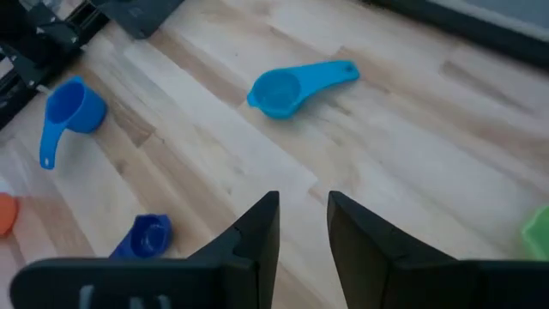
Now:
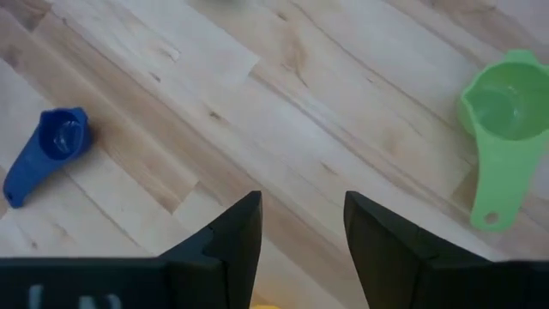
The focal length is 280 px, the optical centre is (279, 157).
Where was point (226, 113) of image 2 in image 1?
[286, 227]
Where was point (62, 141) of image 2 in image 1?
[147, 241]
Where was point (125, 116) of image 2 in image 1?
[199, 222]
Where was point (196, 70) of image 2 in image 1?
[262, 186]
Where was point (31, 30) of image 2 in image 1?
[138, 147]
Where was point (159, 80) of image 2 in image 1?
[230, 192]
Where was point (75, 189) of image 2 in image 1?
hidden
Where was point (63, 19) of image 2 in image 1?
[162, 139]
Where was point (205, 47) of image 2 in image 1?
[270, 166]
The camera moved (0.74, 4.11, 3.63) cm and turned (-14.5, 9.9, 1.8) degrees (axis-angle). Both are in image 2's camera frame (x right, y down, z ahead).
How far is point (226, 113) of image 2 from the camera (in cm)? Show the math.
Same point in image 1: (286, 227)
Lens distortion: small
Corrected for the turn = (286, 227) rotated by (14.5, -9.9, -1.8) degrees = (239, 155)
Disparity in y = 155 - 113 = 42 px
Pixels from centre = 155 - 157 = -2 px
Depth = (focal length × move down - pixels from centre × move ahead) / disparity = (280 × 4.11 - (-2) × 3.63) / 42 = (1150.8 - (-7.26)) / 42 = 1158.06 / 42 = 27.6 cm
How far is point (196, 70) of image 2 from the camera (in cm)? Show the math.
Same point in image 1: (262, 186)
Lens distortion: small
Corrected for the turn = (262, 186) rotated by (14.5, -9.9, -1.8) degrees = (212, 116)
Disparity in y = 116 - 70 = 46 px
Pixels from centre = 116 - 157 = -41 px
Depth = (focal length × move down - pixels from centre × move ahead) / disparity = (280 × 4.11 - (-41) × 3.63) / 46 = (1150.8 - (-148.83)) / 46 = 1299.63 / 46 = 28.3 cm
